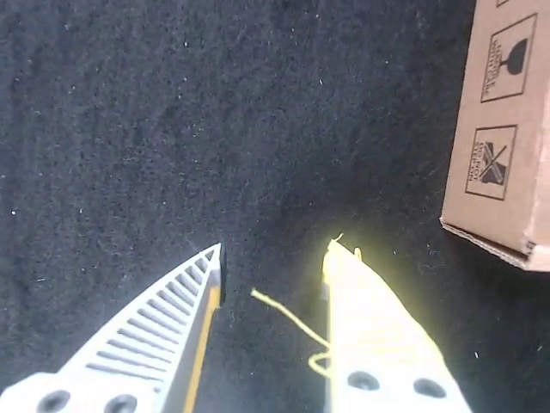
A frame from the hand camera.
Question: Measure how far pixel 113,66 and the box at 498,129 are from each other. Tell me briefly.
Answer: Roughly 13.6 centimeters in a straight line.

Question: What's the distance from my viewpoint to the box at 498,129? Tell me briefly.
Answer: About 12.4 centimeters from the camera.

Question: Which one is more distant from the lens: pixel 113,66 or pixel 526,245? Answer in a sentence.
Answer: Pixel 113,66 sits farther back.

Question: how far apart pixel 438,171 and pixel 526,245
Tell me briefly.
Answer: About 5.2 centimeters apart.

